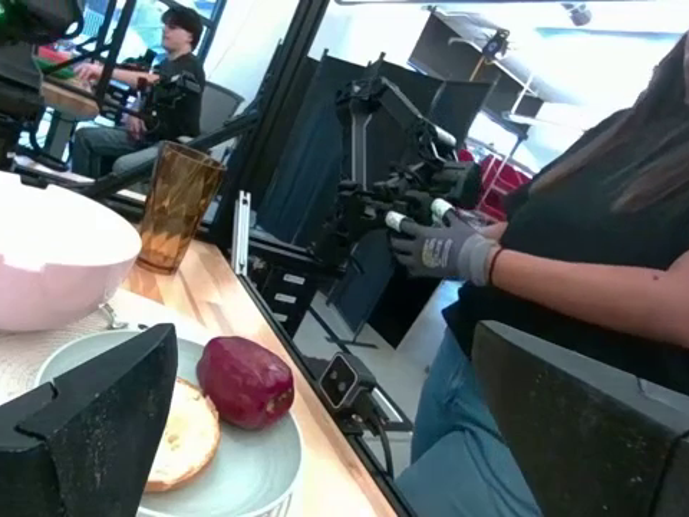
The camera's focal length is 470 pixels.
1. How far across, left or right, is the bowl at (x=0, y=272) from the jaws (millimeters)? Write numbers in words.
Left: one hundred ninety-seven millimetres.
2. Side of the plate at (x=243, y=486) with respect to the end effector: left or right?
Left.
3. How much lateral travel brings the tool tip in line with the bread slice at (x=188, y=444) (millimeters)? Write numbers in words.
Left: seventy-three millimetres.
